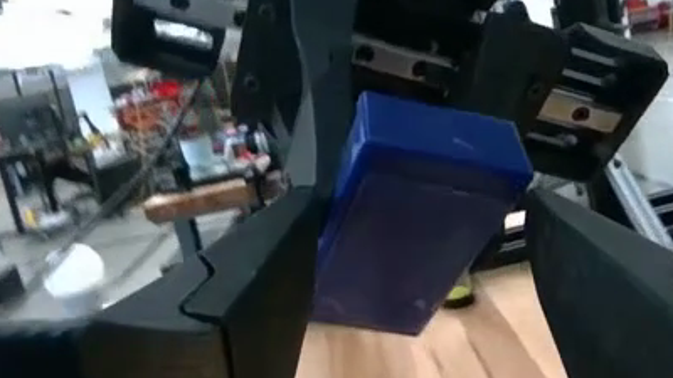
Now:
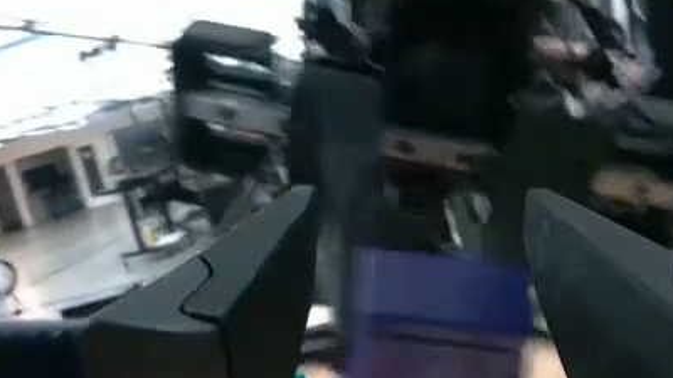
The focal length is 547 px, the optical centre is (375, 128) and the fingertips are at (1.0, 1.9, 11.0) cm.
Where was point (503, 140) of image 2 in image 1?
[462, 54]
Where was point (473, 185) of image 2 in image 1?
[427, 98]
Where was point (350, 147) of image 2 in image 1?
[322, 26]
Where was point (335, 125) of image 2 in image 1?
[306, 3]
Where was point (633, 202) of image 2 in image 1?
[572, 126]
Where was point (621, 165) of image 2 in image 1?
[567, 88]
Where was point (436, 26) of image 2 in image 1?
out of view
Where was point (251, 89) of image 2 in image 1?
out of view
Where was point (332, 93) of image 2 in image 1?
out of view
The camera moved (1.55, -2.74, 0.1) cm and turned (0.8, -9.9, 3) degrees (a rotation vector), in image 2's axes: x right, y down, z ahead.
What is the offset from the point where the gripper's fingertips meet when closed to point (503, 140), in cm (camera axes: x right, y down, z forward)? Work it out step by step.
Same point in image 1: (462, 54)
Lens distortion: small
Corrected for the turn = (462, 54) rotated by (-0.8, 9.9, -3) degrees = (558, 52)
Parallax in y = 52 - 140 = -88 px
Pixels from centre = 52 - 128 = -76 px
Depth = (focal length × move down - pixels from centre × move ahead) / parallax = (547 × (-2.74) - (-76) × 0.1) / (-88) = (-1498.78 - (-7.6)) / (-88) = -1491.18 / (-88) = 16.9 cm
Right of the camera = (x - centre x) × depth / focal length = (503 - 375) × 16.9 / 547 = 4.0 cm
Down from the camera = (y - centre y) × depth / focal length = (140 - 128) × 16.9 / 547 = 0.4 cm
From the fingertips = (right, down, depth) - fingertips = (4.0, 0.4, 16.9) - (1.0, 1.9, 11.0) = (3.0, -1.5, 5.9) cm
Between the fingers? no
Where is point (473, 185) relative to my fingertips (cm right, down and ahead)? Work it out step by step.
Same point in image 1: (427, 98)
Lens distortion: small
Corrected for the turn = (427, 98) rotated by (-0.8, 9.9, -3) degrees = (523, 100)
Parallax in y = 100 - 185 = -85 px
Pixels from centre = 100 - 128 = -28 px
Depth = (focal length × move down - pixels from centre × move ahead) / parallax = (547 × (-2.74) - (-28) × 0.1) / (-85) = (-1498.78 - (-2.8)) / (-85) = -1495.98 / (-85) = 17.6 cm
Right of the camera = (x - centre x) × depth / focal length = (473 - 375) × 17.6 / 547 = 3.2 cm
Down from the camera = (y - centre y) × depth / focal length = (185 - 128) × 17.6 / 547 = 1.8 cm
From the fingertips = (right, down, depth) - fingertips = (3.2, 1.8, 17.6) - (1.0, 1.9, 11.0) = (2.2, -0.1, 6.6) cm
Between the fingers? no
